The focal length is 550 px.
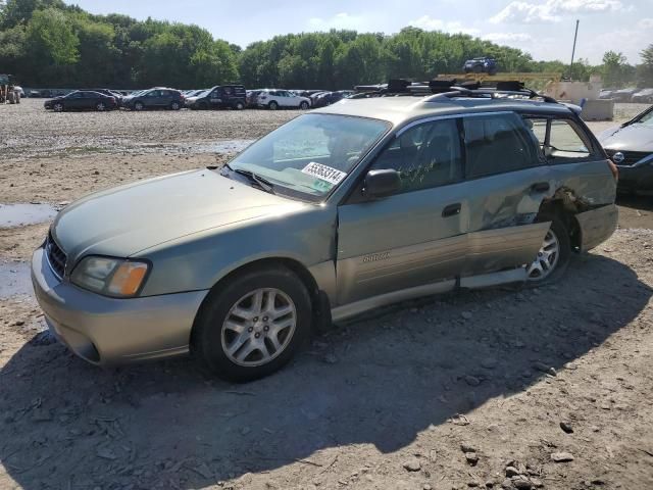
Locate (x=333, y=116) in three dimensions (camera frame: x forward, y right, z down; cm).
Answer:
(441, 5, -102)

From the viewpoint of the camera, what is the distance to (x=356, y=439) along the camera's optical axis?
2900mm

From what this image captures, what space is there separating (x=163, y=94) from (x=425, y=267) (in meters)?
36.4

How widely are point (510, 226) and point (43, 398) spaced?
352cm

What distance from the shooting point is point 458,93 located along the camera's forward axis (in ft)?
14.9

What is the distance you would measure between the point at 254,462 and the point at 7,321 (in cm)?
251

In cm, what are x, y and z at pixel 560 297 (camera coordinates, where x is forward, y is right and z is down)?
(479, 203, 46)

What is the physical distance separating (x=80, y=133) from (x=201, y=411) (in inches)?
698

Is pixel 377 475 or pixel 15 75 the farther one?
pixel 15 75

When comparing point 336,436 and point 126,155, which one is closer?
point 336,436

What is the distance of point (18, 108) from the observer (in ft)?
113

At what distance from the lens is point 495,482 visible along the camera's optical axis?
2.63 m

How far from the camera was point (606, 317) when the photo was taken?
4.44 m

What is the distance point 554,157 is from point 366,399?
2.94 m

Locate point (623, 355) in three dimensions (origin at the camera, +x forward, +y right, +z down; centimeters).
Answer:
(385, 208, 77)

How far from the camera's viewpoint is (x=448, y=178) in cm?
411

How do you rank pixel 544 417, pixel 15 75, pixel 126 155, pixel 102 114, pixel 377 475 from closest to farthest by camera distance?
pixel 377 475, pixel 544 417, pixel 126 155, pixel 102 114, pixel 15 75

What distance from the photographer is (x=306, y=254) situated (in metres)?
3.41

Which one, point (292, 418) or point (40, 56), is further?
point (40, 56)

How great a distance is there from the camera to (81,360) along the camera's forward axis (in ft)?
11.7

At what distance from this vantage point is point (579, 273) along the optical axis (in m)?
5.38

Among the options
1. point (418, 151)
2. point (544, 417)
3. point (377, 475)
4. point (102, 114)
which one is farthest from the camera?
point (102, 114)

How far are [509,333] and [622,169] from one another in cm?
521
